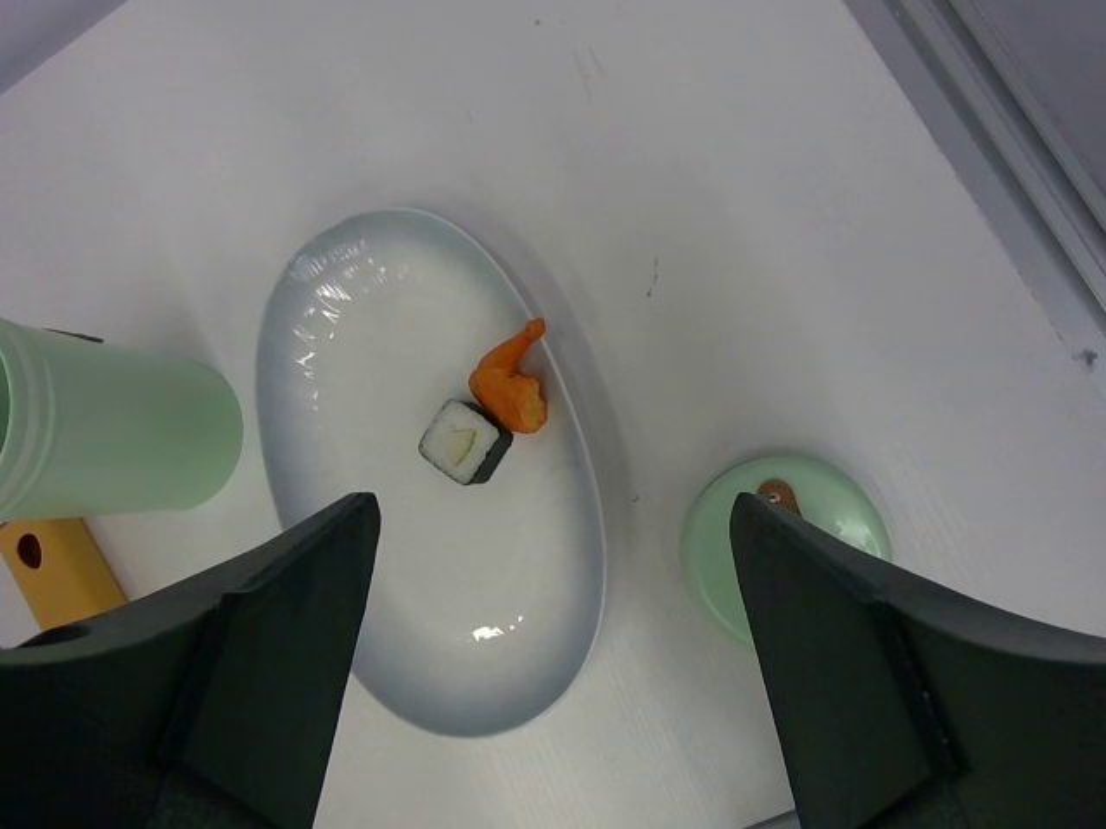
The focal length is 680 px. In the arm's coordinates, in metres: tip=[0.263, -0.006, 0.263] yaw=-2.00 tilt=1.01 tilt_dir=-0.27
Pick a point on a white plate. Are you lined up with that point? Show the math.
White plate: at (389, 306)
Going straight down, the gripper lands at: (668, 506)
Gap right in the picture ≈ -0.168 m
Gap up in the picture ≈ 0.128 m
Picture right, in the arm's axes = (cos(yaw), sin(yaw)) = (cos(-2.00), sin(-2.00)) = (-0.416, -0.909)
Picture up, in the arm's axes = (-sin(yaw), cos(yaw)) = (0.909, -0.416)
Move = gap right × picture right + gap up × picture up = -0.168 × (-0.416, -0.909) + 0.128 × (0.909, -0.416) = (0.186, 0.099) m
Goal = tip + move = (0.263, -0.006) + (0.186, 0.099) = (0.449, 0.093) m
Distance to move = √(0.186² + 0.099²) = 0.211 m
Lined up (within 0.02 m)? 0.211 ≥ 0.02, so no
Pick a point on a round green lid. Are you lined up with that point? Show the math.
Round green lid: at (835, 505)
Going straight down, the gripper lands at: (668, 506)
Gap right in the picture ≈ 0.087 m
Gap up in the picture ≈ -0.001 m
Picture right, in the arm's axes = (cos(yaw), sin(yaw)) = (cos(-2.00), sin(-2.00)) = (-0.416, -0.909)
Picture up, in the arm's axes = (-sin(yaw), cos(yaw)) = (0.909, -0.416)
Move = gap right × picture right + gap up × picture up = 0.087 × (-0.416, -0.909) + (-0.001) × (0.909, -0.416) = (-0.037, -0.079) m
Goal = tip + move = (0.263, -0.006) + (-0.037, -0.079) = (0.226, -0.085) m
Distance to move = √((-0.037)² + (-0.079)²) = 0.087 m
Lined up (within 0.02 m)? 0.087 ≥ 0.02, so no
